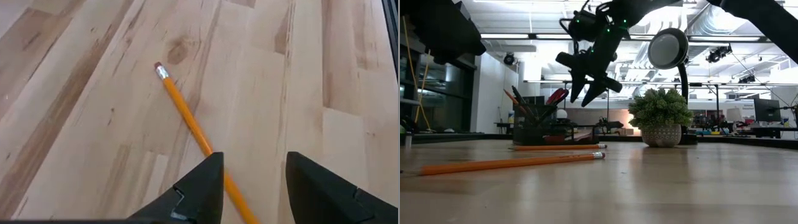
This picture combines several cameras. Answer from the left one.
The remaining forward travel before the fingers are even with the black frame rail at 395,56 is 10.0 in.
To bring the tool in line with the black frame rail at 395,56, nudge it right.
